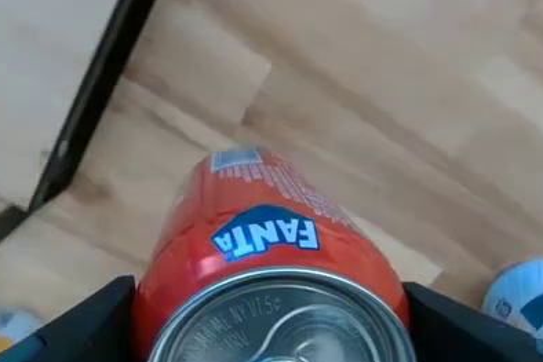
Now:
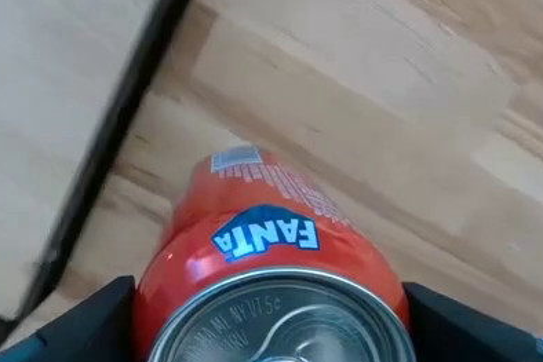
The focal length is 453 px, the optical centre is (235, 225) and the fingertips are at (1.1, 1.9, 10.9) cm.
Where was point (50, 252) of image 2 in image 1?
[59, 143]
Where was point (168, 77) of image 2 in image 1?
out of view
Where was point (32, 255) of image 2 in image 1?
[46, 145]
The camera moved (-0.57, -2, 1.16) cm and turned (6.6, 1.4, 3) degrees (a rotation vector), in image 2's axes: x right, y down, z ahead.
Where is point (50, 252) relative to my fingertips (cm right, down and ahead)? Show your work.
Match in image 1: (59, 143)
Lens distortion: small
With the camera's turn undone = (59, 143) rotated by (-6.6, -1.4, -3) degrees = (46, 205)
Disparity in y = 205 - 252 = -47 px
Pixels from centre = 205 - 225 = -20 px
Depth = (focal length * move down - pixels from centre * move ahead) / disparity = (453 * (-2) - (-20) * 1.16) / (-47) = (-906 - (-23.2)) / (-47) = -882.8 / (-47) = 18.8 cm
Right of the camera = (x - centre x) * depth / focal length = (50 - 235) * 18.8 / 453 = -7.7 cm
Down from the camera = (y - centre y) * depth / focal length = (252 - 225) * 18.8 / 453 = 1.1 cm
Offset = (right, down, depth) - fingertips = (-7.7, 1.1, 18.8) - (1.1, 1.9, 10.9) = (-8.8, -0.8, 7.9) cm
Between the fingers? no
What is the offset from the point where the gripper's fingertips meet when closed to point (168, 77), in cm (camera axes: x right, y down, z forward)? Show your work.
Match in image 1: out of view, so can't triangulate
Estimated depth ~ 20.7 cm
Right of the camera = (x - centre x) * depth / focal length = (168 - 235) * 20.7 / 453 = -3.1 cm
Down from the camera = (y - centre y) * depth / focal length = (77 - 225) * 20.7 / 453 = -6.8 cm
Offset = (right, down, depth) - fingertips = (-3.1, -6.8, 20.7) - (1.1, 1.9, 10.9) = (-4.2, -8.7, 9.8) cm
Between the fingers? no
